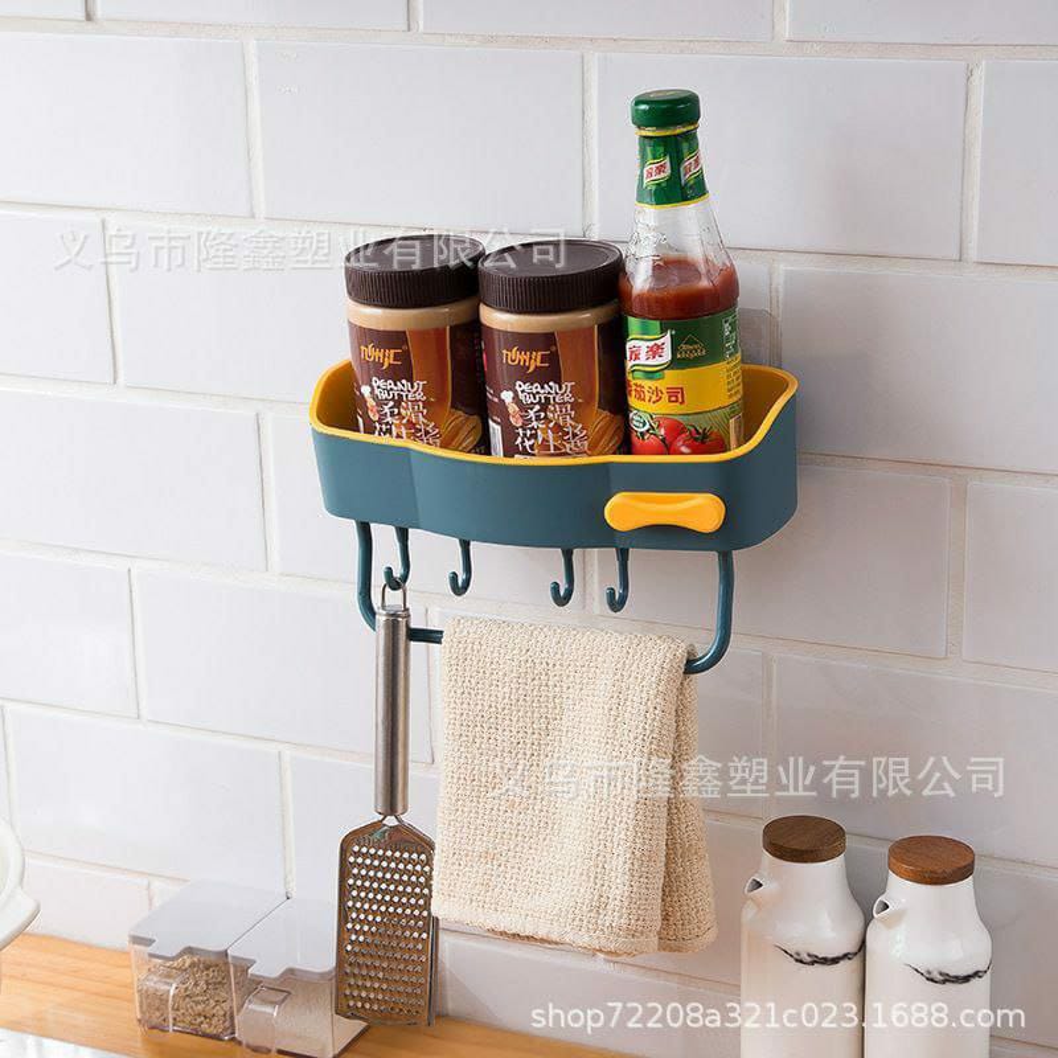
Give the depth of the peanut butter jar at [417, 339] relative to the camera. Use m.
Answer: It's about 1.310 metres away.
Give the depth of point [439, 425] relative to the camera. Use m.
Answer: It's about 1.325 metres away.
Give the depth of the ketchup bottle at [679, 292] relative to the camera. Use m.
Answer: It's about 1.261 metres away.
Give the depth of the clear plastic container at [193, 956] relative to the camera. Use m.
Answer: It's about 1.528 metres away.
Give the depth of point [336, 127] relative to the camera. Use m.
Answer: It's about 1.409 metres away.
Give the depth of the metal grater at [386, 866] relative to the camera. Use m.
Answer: It's about 1.498 metres away.
